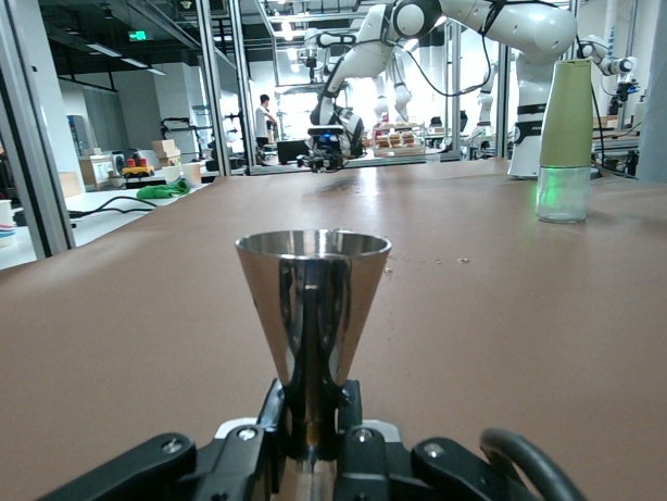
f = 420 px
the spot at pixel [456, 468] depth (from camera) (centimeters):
10
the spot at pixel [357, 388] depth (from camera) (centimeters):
16
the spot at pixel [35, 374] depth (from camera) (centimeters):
31
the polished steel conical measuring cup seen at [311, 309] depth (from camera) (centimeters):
11
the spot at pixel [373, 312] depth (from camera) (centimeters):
38
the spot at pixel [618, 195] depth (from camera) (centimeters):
80
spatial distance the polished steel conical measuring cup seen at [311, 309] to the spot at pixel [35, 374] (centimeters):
31
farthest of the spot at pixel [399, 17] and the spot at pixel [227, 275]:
spot at pixel [399, 17]
